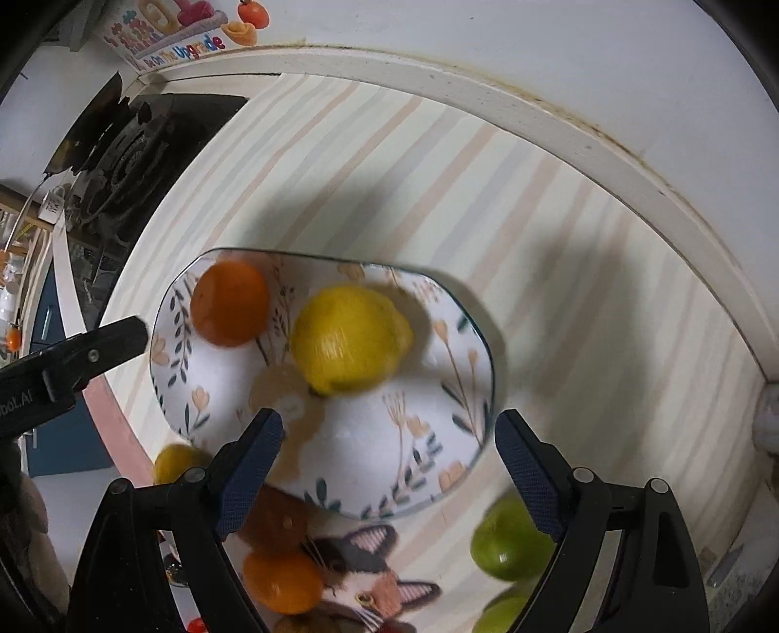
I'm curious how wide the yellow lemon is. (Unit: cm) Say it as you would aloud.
six centimetres
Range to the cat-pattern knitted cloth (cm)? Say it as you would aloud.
eighteen centimetres
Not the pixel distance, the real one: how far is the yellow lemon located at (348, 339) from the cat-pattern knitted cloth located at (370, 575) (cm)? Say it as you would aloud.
nineteen centimetres
